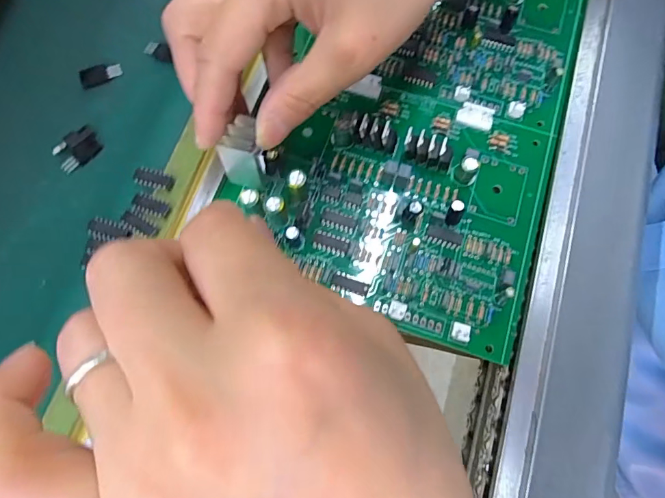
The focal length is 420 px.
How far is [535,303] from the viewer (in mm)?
206

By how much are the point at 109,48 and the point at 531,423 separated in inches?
11.66

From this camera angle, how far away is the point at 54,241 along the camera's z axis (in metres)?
0.20

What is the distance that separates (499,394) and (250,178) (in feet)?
0.53

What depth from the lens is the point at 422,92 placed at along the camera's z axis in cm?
24.1

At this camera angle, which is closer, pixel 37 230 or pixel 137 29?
pixel 37 230

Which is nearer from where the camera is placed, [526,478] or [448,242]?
[526,478]

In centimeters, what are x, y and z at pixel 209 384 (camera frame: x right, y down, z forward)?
(-2.2, 2.4, 7.4)

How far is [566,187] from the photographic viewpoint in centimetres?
21.7

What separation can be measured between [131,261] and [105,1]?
0.801ft

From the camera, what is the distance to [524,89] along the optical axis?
24.2cm

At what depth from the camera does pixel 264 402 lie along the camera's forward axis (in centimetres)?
7.2

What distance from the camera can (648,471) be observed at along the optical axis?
287 millimetres

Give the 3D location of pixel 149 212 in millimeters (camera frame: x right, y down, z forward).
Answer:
(-87, -17, 199)

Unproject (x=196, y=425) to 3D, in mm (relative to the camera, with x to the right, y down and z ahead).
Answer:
(-23, 30, 72)

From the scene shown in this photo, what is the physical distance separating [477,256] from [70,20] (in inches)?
10.84

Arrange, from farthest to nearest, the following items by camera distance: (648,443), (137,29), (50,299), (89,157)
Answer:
1. (648,443)
2. (137,29)
3. (89,157)
4. (50,299)

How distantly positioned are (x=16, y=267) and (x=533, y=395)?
254 mm

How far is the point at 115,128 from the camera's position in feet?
0.74

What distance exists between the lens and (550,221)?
213 millimetres

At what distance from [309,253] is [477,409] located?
12.1 cm

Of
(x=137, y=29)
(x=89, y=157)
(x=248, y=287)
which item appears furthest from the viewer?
(x=137, y=29)

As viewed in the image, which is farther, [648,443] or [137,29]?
[648,443]
